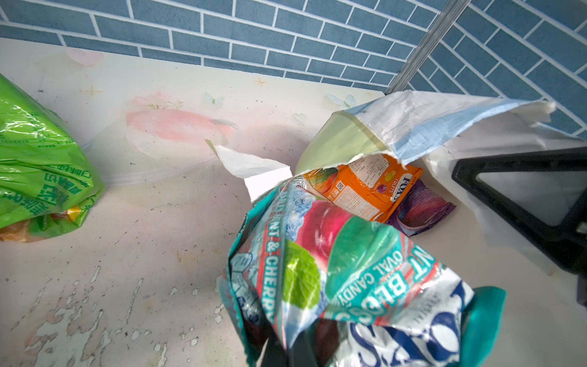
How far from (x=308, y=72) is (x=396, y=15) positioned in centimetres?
26.1

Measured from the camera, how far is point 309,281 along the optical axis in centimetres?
7.6

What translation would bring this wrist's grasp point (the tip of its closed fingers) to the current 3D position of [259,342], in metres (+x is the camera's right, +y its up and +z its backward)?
(-0.011, -0.001, 0.017)

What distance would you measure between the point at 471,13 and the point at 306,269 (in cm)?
82.7

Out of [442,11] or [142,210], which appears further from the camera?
[442,11]

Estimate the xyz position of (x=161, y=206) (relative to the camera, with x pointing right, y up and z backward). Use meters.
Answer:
(-0.169, -0.013, -0.278)

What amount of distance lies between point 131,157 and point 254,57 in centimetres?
37.7

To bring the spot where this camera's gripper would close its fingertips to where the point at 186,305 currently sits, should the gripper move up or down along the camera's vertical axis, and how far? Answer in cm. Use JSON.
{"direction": "down", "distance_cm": 6.6}

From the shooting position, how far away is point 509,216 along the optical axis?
126 millimetres

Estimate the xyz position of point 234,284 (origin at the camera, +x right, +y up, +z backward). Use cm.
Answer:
(-2.2, -3.4, -8.7)

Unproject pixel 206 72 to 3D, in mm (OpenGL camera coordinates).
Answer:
(-174, 253, -446)

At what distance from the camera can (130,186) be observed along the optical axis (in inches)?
10.87

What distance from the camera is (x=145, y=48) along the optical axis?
0.420 meters

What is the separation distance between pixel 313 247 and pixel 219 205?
0.249m

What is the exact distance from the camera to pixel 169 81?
1.296ft

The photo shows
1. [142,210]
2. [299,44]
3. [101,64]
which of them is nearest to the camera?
[142,210]

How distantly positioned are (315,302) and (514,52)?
0.768 meters

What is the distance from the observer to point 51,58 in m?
0.333

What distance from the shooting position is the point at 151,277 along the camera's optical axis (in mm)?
237

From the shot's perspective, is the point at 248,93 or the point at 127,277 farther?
the point at 248,93

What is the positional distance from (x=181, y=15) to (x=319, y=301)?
1.757 feet

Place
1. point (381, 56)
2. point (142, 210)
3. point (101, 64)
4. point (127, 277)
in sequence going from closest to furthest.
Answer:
point (127, 277), point (142, 210), point (101, 64), point (381, 56)

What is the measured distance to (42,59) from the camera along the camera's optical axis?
1.074 ft

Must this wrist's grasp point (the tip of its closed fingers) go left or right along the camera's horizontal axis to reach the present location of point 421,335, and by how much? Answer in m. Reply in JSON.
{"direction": "right", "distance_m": 0.045}

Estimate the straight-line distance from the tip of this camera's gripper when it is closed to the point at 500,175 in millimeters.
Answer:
152

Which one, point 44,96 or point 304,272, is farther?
point 44,96

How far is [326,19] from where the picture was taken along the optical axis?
0.498 meters
